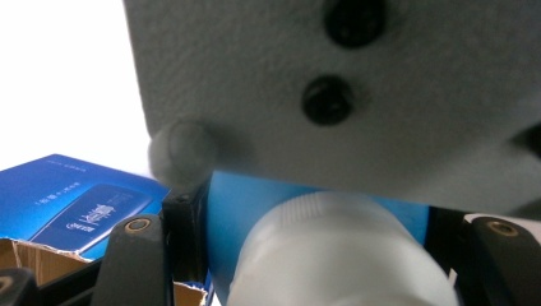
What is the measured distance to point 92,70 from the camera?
13.10 inches

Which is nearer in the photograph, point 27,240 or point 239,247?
point 239,247

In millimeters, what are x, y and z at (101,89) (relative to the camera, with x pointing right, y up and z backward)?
(-209, 78, -339)

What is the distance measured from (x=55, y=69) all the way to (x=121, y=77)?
0.264ft

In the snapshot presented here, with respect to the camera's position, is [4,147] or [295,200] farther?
[4,147]

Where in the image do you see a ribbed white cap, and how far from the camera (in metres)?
(338,255), 0.048 metres

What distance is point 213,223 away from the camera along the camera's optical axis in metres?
0.075

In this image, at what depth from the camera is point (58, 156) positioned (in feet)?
1.165

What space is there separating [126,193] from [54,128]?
0.142 m

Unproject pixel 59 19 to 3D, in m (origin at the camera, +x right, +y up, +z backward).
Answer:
(-0.244, 0.154, -0.317)

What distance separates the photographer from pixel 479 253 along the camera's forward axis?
2.47 inches

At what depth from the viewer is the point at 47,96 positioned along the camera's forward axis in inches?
13.44

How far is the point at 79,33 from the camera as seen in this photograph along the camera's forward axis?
1.053 ft

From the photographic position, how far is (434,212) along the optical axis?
0.241 feet

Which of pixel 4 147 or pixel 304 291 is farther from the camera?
pixel 4 147

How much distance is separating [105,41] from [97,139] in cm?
12.2

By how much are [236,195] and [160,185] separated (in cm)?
31.4

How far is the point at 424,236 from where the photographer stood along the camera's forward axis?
0.075 metres
